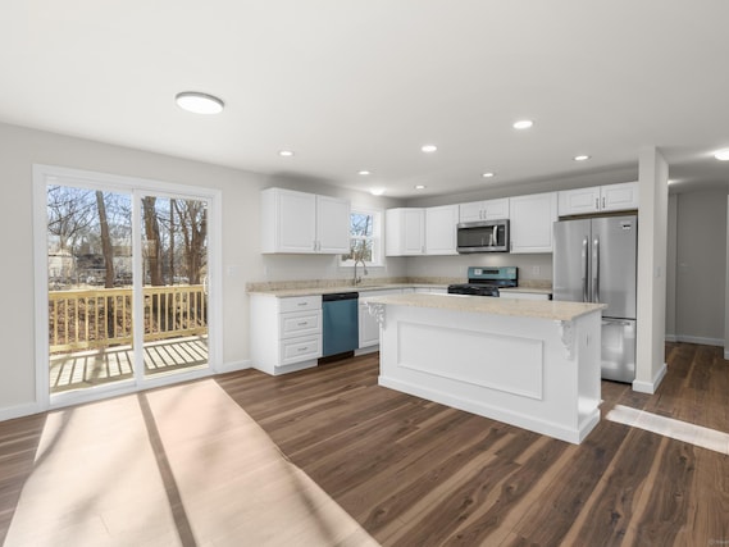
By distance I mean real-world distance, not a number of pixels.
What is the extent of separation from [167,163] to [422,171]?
9.04 ft

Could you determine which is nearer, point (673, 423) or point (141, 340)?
point (673, 423)

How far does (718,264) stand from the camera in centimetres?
567

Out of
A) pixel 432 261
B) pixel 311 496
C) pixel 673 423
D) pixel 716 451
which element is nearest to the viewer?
pixel 311 496

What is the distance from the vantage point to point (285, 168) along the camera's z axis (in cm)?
450

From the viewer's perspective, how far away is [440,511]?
6.37 feet

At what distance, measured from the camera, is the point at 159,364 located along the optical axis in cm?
427

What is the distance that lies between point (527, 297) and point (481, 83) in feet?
10.7

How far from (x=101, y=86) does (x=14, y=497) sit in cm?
235

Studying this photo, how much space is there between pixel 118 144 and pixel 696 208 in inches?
294

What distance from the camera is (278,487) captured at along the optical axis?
2.16 metres

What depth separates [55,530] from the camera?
1820mm

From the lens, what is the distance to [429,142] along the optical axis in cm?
359

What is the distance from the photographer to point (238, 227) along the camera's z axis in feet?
14.8

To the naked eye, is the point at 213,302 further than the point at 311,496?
Yes

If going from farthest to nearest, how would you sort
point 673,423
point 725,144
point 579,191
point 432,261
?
point 432,261, point 579,191, point 725,144, point 673,423

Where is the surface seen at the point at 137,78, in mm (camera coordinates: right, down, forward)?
(-1322, -1136, 2313)

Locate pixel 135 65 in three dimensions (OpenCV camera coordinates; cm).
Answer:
(-125, -114, 217)

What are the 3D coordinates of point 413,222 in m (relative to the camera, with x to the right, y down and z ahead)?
(0.77, -0.80, 6.20)

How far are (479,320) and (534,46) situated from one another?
191 cm

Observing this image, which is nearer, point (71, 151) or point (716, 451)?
point (716, 451)

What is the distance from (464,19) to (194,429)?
3.07 metres

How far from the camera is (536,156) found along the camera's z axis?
13.2ft
